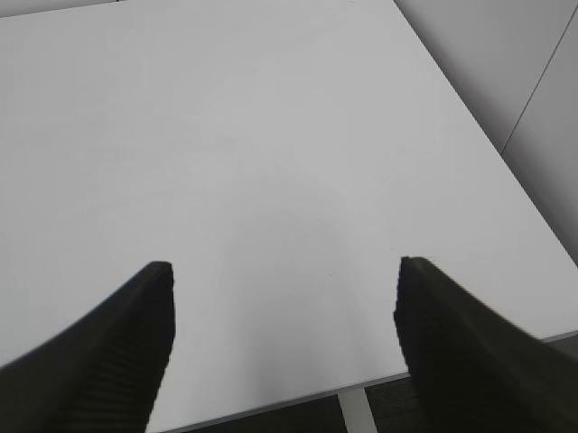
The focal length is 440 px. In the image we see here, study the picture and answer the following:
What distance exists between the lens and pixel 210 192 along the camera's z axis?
429 mm

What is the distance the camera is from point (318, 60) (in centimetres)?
55.3

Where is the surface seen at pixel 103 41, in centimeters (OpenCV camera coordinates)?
(-24.4, -20.7, 58.0)

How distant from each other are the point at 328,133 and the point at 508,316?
0.24m

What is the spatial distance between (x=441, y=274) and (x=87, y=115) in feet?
1.58

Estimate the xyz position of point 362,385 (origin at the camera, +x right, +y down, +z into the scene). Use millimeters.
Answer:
(52, 135, 325)

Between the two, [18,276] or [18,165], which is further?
[18,165]

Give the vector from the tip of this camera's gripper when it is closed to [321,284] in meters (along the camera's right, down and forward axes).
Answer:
(0.026, 0.045, 0.248)

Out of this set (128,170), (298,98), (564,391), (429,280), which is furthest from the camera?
(298,98)

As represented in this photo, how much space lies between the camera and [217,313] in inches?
13.96

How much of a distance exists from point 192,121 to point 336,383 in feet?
1.02

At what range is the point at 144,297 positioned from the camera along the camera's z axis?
97mm

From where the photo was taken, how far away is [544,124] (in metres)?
0.43

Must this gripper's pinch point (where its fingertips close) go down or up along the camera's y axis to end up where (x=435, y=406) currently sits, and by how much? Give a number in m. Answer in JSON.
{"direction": "down", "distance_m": 0.020}

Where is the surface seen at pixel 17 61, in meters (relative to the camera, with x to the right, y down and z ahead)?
(-0.339, -0.172, 0.554)

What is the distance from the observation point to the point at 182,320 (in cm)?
35.2

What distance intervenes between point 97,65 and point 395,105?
0.36 metres

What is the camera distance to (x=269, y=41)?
1.895ft

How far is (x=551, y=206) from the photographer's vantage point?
1.461 feet

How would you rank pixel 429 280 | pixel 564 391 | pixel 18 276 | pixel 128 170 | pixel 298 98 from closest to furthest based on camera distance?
pixel 564 391 → pixel 429 280 → pixel 18 276 → pixel 128 170 → pixel 298 98

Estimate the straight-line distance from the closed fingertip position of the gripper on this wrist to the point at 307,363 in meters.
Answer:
0.23

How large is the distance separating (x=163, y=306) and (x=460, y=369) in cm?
6.9

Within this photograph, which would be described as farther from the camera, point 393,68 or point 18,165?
point 393,68

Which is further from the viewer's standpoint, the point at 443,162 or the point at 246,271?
the point at 443,162

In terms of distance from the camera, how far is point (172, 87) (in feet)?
1.72

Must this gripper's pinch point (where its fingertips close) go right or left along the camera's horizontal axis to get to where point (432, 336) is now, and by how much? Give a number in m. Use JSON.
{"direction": "right", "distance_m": 0.032}

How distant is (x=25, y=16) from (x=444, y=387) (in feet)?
2.37
